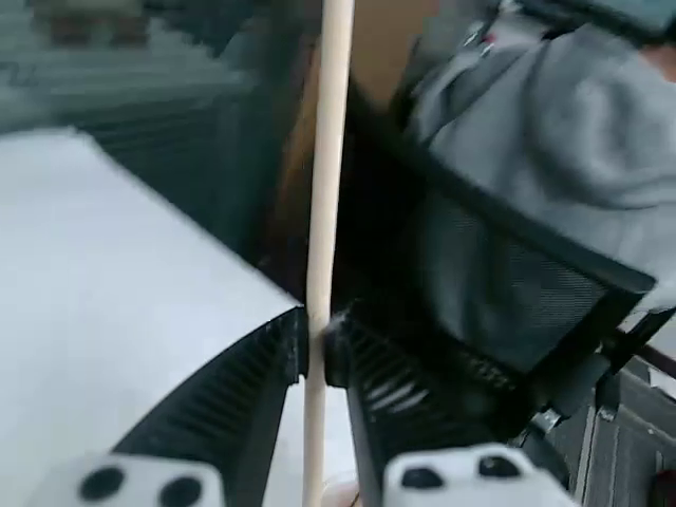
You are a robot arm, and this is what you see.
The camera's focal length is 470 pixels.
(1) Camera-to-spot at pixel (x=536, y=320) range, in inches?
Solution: 24.2 inches.
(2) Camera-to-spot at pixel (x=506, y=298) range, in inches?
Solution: 24.9 inches.
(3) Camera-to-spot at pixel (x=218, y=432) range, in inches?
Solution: 3.4 inches.
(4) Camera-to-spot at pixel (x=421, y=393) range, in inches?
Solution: 3.9 inches.
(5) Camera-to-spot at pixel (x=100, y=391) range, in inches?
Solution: 15.9 inches.
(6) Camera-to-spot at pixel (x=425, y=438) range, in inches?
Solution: 3.4 inches.
